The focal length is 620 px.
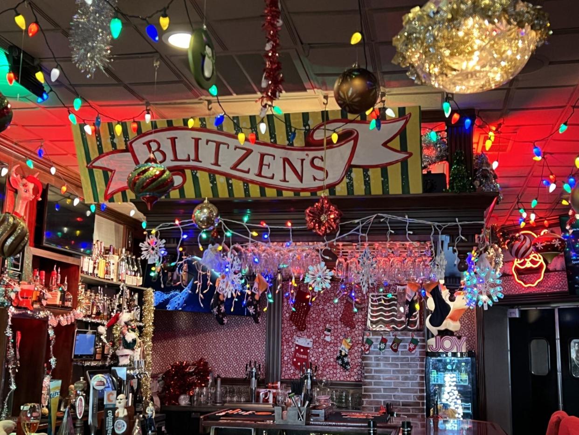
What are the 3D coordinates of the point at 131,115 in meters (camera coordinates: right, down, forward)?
(-1.41, -0.90, 5.51)

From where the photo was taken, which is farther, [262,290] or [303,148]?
[262,290]

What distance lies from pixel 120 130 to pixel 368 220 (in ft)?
7.18

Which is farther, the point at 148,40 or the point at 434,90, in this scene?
the point at 434,90

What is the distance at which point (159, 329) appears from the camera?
9.33 m

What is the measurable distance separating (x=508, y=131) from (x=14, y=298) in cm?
478

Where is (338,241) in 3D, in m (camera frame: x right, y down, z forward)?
(0.42, 0.20, 5.29)

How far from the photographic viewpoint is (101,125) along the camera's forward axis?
5297 millimetres

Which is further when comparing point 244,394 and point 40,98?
point 244,394

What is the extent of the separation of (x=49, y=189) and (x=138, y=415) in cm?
305

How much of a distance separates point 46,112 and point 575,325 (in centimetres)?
783

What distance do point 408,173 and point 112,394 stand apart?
2.75 meters

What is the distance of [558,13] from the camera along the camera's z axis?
365 centimetres

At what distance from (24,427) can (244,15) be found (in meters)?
2.88

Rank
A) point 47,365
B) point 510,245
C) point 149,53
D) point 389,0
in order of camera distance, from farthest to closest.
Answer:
point 510,245 → point 47,365 → point 149,53 → point 389,0

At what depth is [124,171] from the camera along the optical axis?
5.39 m

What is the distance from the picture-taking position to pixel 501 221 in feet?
30.5

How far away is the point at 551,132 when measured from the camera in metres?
5.61

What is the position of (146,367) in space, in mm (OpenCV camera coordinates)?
(-1851, 1929, 8008)

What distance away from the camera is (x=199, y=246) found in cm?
542

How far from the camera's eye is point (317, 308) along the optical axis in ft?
30.2

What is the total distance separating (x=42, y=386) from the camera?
5.92 metres

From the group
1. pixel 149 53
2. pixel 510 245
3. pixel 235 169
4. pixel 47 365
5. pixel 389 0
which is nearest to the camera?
pixel 389 0
